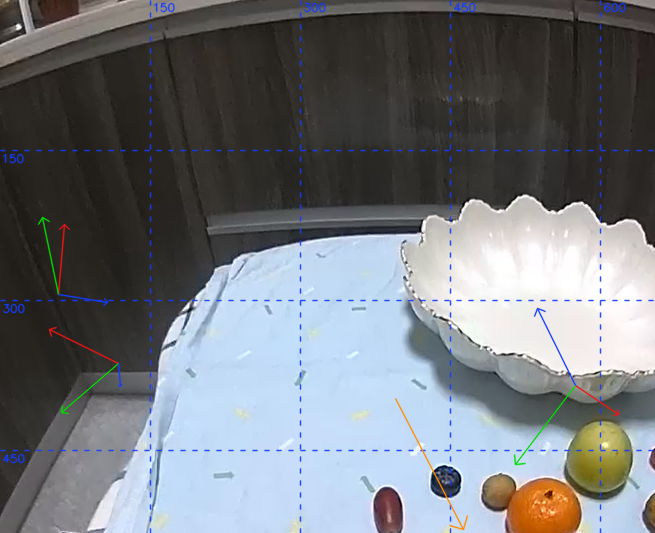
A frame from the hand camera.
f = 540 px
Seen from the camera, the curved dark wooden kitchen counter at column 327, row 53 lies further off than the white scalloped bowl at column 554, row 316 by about 249mm.
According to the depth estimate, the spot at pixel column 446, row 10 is 687mm from the camera.
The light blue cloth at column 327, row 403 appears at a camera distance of 417mm.
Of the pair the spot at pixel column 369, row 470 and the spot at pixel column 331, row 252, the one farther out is the spot at pixel column 331, row 252.
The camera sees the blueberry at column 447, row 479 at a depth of 332mm.
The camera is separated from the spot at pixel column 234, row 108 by 796mm.
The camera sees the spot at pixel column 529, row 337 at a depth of 463mm.
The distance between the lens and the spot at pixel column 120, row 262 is 957mm.
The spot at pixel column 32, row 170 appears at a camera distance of 869mm.
